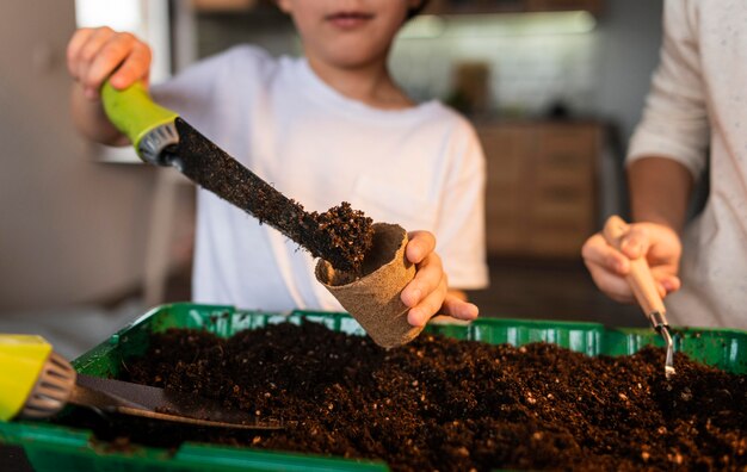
[INFO] the brown biodegradable pot width estimate: 2.2 in
[INFO] the child's white t-shirt at pixel <321, 175> / the small trowel at pixel <235, 179> distance: 13.8 in
[INFO] the brown biodegradable pot longest dimension: 3.3 in
[INFO] the child's white t-shirt-the metal tool head at pixel <161, 405> closer to camera: The metal tool head
